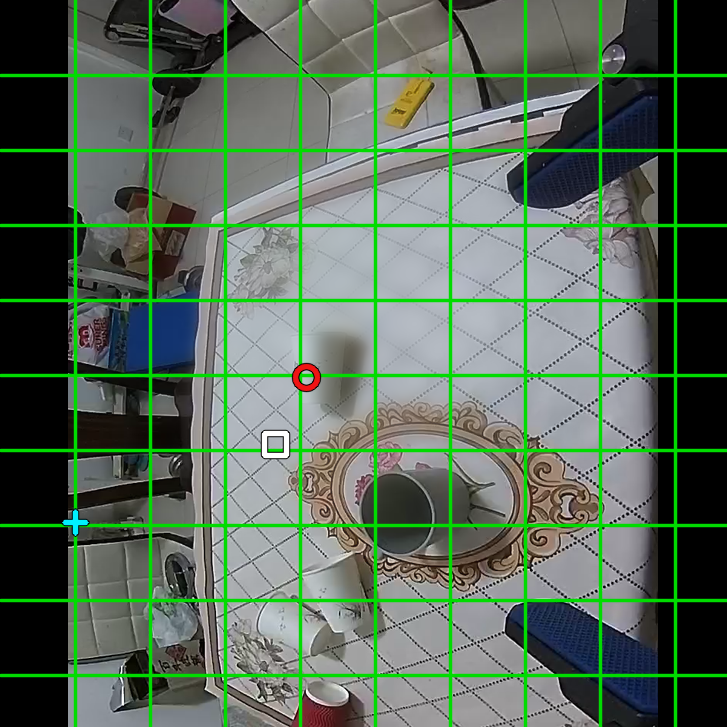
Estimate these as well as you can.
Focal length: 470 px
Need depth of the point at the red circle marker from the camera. 57.7 centimetres.
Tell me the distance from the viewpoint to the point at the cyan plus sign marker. 193.4 centimetres.
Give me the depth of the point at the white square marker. 67.4 centimetres.
